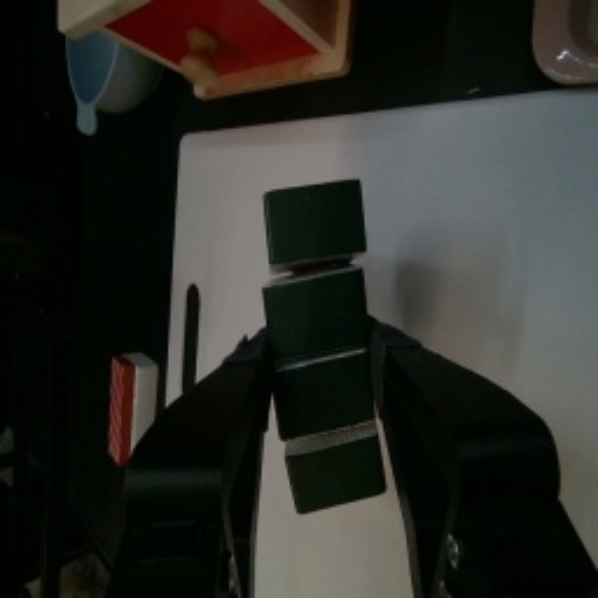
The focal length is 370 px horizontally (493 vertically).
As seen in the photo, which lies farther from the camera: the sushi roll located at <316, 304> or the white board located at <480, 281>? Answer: The white board
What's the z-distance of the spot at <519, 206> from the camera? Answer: 0.166 meters
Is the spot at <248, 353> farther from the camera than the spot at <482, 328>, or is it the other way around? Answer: The spot at <482, 328>
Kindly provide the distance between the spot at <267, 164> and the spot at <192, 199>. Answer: 0.084 meters
